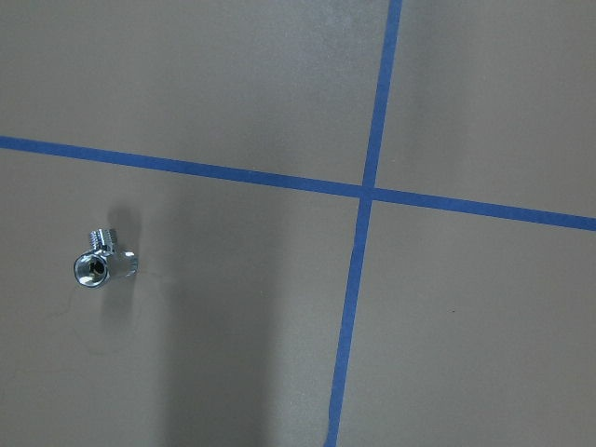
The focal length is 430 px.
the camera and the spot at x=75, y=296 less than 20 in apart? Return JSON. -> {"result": true}
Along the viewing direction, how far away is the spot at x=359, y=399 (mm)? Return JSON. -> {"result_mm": 349}
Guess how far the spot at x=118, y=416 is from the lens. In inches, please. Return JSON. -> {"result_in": 14.0}
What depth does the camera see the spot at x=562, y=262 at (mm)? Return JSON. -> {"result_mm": 344}
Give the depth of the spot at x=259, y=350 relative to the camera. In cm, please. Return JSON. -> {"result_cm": 35.2}
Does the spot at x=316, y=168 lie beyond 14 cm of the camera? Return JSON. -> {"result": true}
